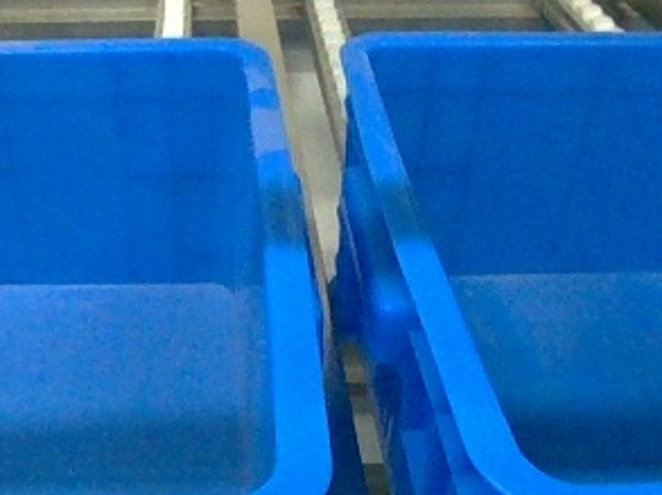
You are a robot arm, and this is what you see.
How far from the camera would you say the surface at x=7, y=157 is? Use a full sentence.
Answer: Relative to the camera, the surface at x=7, y=157 sits at a depth of 49.5 cm.
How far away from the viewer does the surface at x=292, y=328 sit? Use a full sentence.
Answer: The range from the camera to the surface at x=292, y=328 is 29.7 cm.
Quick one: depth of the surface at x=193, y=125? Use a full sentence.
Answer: The range from the camera to the surface at x=193, y=125 is 49.6 cm.
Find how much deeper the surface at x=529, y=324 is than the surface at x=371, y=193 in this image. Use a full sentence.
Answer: From the viewpoint, the surface at x=529, y=324 is farther than the surface at x=371, y=193 by approximately 17.1 cm.
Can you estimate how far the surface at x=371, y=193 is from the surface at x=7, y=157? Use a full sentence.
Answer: The direct distance between the surface at x=7, y=157 and the surface at x=371, y=193 works out to 22.7 cm.
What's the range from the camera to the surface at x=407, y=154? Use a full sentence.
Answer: The image puts the surface at x=407, y=154 at a depth of 52.5 cm.
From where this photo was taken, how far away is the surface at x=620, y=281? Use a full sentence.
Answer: The distance between the lens and the surface at x=620, y=281 is 59.1 cm.
